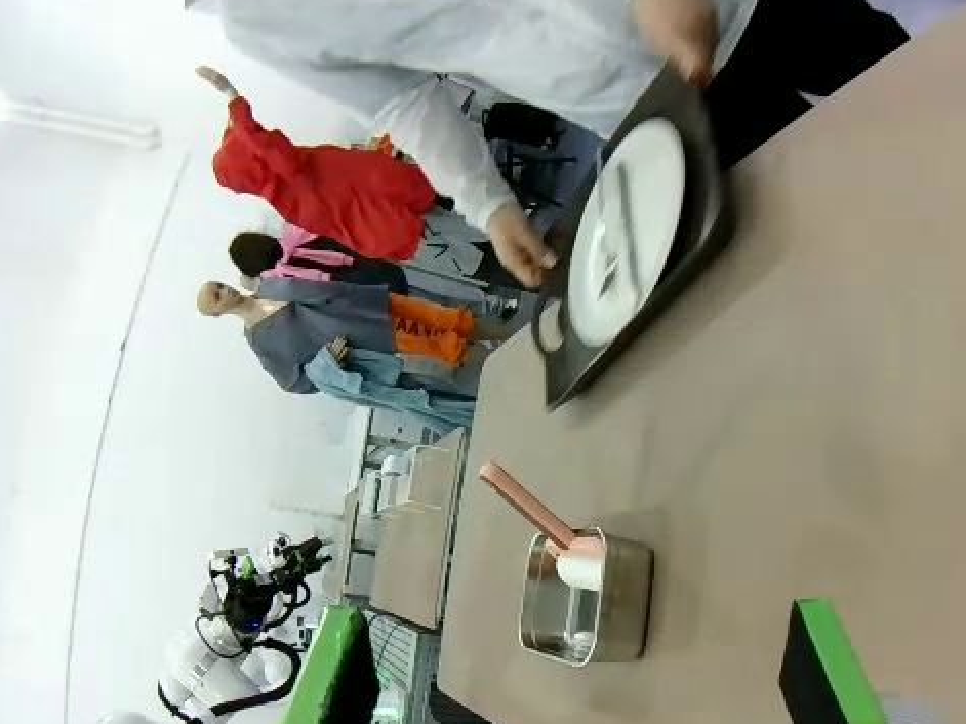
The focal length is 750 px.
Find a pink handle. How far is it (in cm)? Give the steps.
Location: (517, 497)
Edge pixels: (482, 466), (570, 543)
Size in the image = sqrt((570 - 482)**2 + (543 - 466)**2) = 117 px
Real size ~ 10.8 cm
Distance = focal length * real size / size in the image = 750 * 10.8 / 117 = 69.2 cm
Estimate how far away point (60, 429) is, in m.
3.947
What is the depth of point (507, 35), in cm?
79.7
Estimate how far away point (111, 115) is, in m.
4.092
